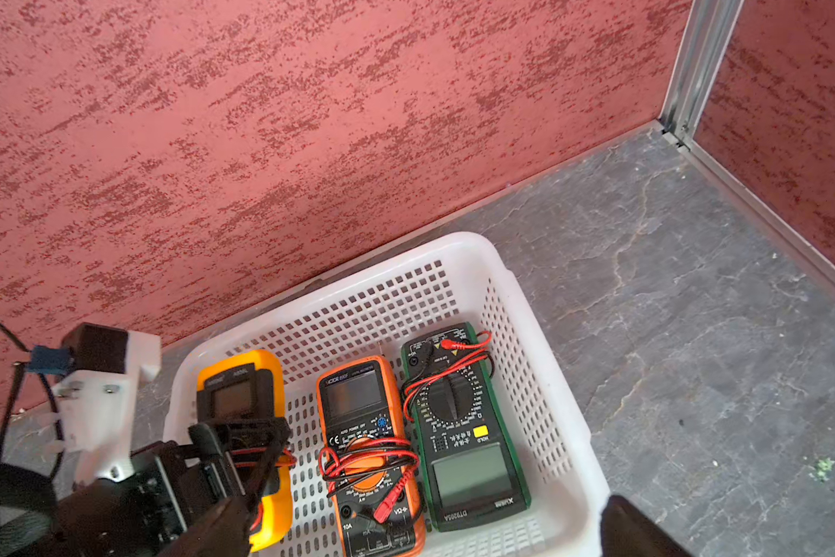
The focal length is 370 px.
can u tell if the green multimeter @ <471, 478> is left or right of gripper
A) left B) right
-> B
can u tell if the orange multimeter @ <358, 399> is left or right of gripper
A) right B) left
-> B
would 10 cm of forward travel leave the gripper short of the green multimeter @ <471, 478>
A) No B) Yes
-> B
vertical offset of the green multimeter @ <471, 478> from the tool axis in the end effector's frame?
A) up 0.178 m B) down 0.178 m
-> B
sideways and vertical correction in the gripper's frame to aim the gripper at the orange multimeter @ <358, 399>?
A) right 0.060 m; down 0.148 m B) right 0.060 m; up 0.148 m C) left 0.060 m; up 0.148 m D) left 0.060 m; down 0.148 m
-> D
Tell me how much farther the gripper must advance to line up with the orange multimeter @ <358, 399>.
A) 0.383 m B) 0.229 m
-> B
